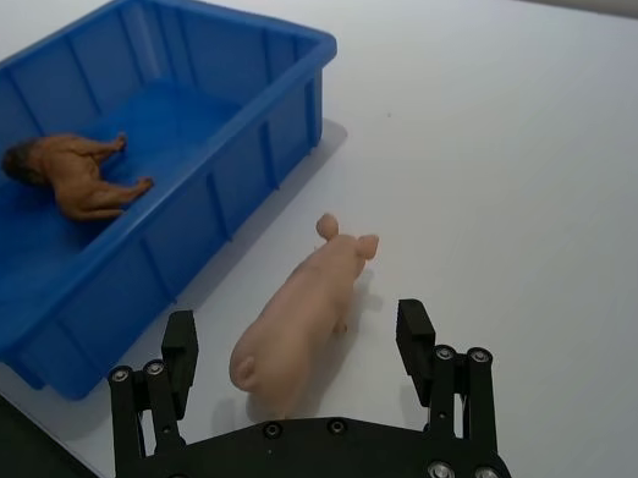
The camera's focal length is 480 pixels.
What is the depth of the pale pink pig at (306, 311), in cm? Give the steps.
True size ≈ 8.3 cm
Edge pixels: (252, 396), (356, 236)
Size in the image = √((356 − 252)² + (396 − 236)²) = 191 px
Depth = focal length × true size ÷ size in the image = 480 × 8.3 ÷ 191 = 20.9 cm
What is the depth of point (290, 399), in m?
0.19
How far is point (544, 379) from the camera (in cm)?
21.0
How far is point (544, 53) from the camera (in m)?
0.39
